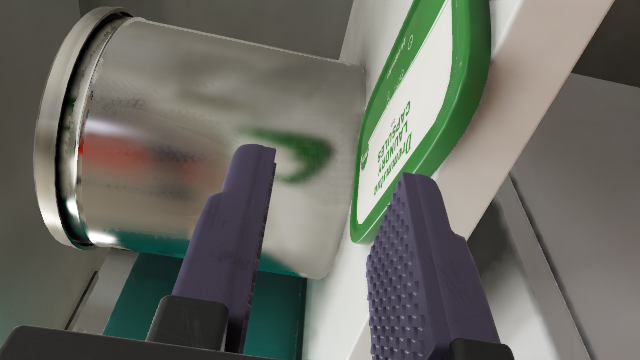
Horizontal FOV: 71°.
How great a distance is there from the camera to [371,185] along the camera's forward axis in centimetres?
27.2

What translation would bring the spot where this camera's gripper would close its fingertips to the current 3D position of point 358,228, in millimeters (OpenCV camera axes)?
(23, 22, 158)

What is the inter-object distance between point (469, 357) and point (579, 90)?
560 mm

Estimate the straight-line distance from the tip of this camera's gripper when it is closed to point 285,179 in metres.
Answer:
0.234

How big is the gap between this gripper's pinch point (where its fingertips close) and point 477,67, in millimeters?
74

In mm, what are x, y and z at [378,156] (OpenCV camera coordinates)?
(35, -14, 267)

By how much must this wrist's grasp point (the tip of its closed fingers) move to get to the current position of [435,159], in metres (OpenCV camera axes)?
(0.045, -0.017, 0.050)

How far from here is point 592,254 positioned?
1.035ft

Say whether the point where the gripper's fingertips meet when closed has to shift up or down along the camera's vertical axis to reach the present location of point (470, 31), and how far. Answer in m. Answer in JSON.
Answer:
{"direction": "up", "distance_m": 0.061}

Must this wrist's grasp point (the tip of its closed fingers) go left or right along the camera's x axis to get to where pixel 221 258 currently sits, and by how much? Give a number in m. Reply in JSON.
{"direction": "left", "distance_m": 0.020}

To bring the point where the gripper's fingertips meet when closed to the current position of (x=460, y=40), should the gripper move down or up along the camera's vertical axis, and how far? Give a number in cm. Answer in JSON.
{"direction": "up", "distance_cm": 5.9}

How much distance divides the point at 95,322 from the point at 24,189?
56.5 cm

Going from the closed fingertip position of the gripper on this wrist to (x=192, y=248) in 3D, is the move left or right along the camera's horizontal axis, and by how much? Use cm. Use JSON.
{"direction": "left", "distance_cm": 2.6}

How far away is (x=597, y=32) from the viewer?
0.799 m

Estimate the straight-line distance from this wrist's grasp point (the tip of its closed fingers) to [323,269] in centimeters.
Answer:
29.1

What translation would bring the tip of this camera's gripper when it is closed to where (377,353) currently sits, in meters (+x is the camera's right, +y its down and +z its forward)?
(0.013, 0.035, -0.017)

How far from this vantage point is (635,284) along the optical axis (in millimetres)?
301

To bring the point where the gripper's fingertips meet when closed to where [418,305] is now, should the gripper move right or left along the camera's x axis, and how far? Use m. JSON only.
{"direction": "right", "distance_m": 0.018}

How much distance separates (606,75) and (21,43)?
0.952 metres

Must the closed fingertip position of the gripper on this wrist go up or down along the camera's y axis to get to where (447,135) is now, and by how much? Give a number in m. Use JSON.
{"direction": "up", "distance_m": 0.025}
